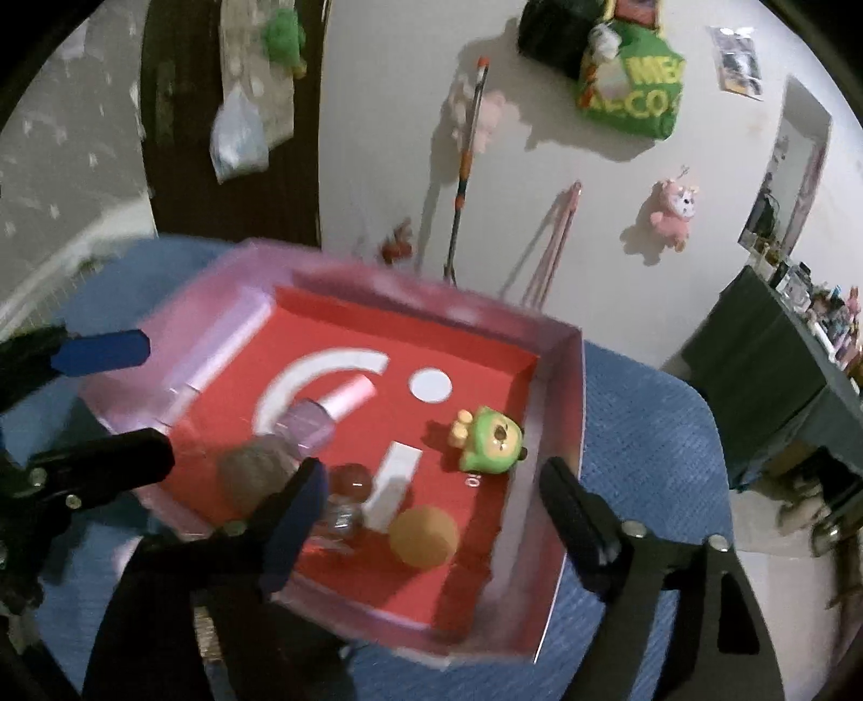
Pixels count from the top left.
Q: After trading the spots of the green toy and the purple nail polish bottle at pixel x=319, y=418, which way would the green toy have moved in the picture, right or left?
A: left
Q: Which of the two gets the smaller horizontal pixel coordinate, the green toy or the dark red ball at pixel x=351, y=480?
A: the dark red ball
